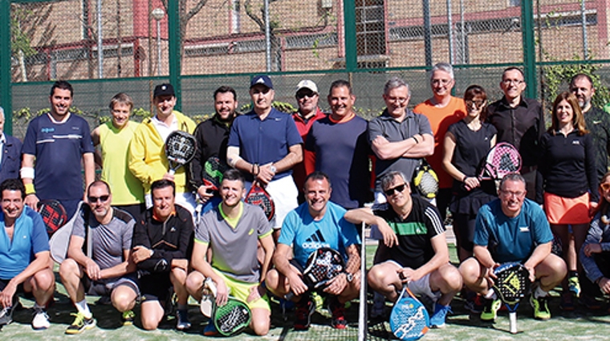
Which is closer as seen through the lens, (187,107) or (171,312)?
(171,312)

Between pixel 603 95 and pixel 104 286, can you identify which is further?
pixel 603 95

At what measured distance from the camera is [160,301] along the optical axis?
17.9 ft

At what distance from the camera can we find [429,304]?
5.21m

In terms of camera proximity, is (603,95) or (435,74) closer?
(435,74)

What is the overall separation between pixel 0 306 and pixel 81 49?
3915mm

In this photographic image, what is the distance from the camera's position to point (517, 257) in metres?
5.25

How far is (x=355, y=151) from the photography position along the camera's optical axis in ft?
19.0

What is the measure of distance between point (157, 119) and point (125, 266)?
1368 millimetres

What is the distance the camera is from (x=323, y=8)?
8109 millimetres

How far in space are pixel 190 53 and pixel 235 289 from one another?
11.5ft

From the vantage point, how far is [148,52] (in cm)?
814

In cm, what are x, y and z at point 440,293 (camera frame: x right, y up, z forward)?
(96, -87, 517)

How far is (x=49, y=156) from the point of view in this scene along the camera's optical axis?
6.21 meters

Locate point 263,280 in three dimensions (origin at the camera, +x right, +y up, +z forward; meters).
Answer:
(-0.30, -0.81, 5.39)

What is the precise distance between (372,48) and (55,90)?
343 cm

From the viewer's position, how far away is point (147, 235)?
550 centimetres

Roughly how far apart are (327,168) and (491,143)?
1.29 m

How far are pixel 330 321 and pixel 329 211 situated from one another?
0.82 metres

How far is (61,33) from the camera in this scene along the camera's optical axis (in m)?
8.55

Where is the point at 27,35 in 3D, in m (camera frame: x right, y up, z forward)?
(-3.17, 1.54, 8.35)
